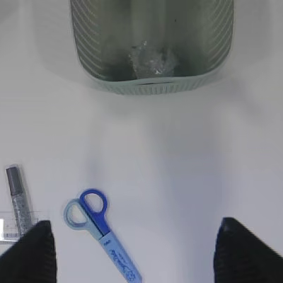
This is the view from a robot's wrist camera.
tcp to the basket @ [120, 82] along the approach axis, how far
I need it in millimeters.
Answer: Approximately 222 mm
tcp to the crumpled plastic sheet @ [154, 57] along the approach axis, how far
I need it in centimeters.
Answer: Approximately 32.2 cm
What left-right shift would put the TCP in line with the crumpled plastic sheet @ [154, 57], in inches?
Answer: 1.2 in to the right
